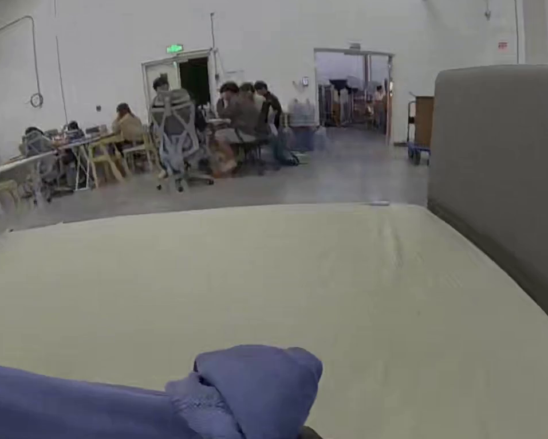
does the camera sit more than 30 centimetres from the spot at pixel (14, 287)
Yes

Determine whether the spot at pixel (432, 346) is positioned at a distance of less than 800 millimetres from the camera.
Yes

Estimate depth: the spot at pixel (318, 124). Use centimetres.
655.2

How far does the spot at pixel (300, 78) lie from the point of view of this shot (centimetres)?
648.1

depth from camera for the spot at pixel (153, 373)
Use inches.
17.1

